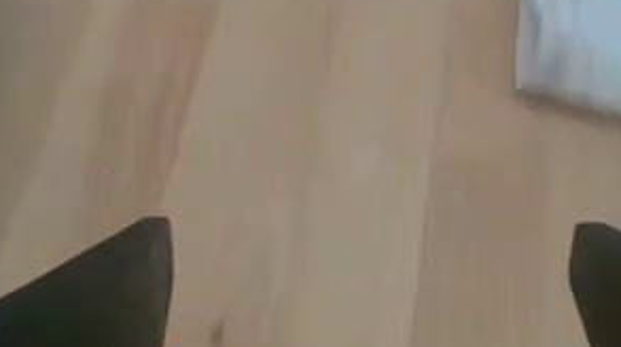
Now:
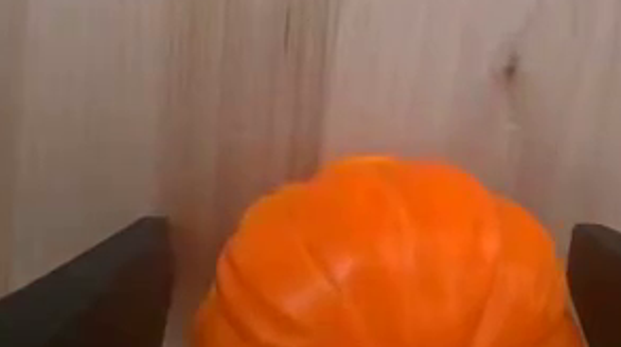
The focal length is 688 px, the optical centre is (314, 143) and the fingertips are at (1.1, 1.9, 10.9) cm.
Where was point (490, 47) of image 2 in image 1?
[207, 323]
